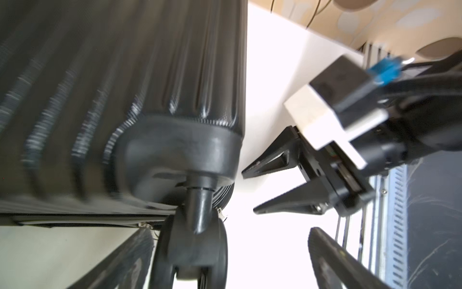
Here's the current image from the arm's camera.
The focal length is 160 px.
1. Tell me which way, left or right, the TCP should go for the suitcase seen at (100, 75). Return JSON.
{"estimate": "left"}
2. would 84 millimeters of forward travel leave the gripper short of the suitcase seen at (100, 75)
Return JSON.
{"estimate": false}
